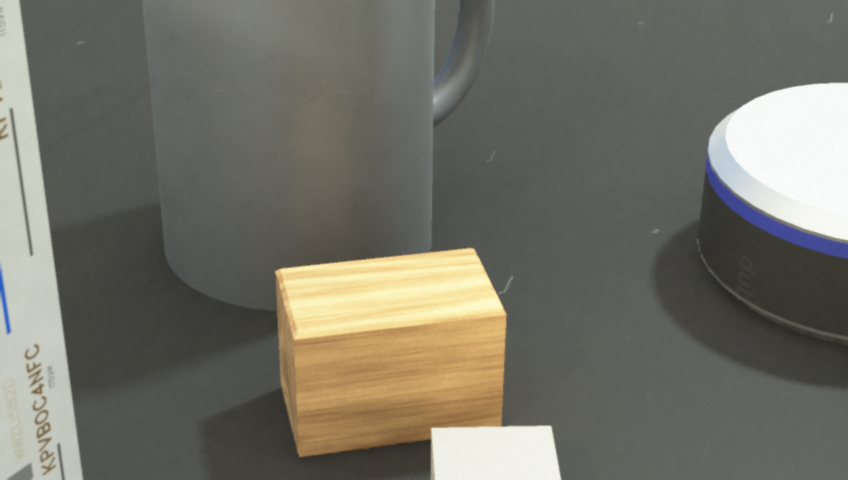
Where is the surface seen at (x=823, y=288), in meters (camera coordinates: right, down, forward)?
(0.095, 0.011, 0.363)

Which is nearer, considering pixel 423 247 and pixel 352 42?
pixel 352 42

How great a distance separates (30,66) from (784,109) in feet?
0.816

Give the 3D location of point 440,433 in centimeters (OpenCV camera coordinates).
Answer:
(0.3, 4.0, 31.8)

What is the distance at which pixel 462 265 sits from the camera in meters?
0.340

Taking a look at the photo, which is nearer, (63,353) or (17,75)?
(17,75)

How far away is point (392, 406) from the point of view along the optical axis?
0.331 metres

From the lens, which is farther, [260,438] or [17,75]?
[260,438]

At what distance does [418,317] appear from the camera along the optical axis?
1.057 feet

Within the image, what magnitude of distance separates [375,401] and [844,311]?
0.117 meters

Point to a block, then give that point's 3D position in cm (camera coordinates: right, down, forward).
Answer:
(389, 350), at (-0.7, 2.3, 32.3)

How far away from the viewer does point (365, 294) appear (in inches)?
12.97

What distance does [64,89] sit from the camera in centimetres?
49.3

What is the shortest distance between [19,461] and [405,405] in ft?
0.382

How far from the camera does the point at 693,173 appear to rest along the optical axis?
1.469ft

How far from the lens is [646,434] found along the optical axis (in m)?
0.342

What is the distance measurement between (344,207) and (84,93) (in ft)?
0.505

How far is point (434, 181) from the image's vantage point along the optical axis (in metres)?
0.442
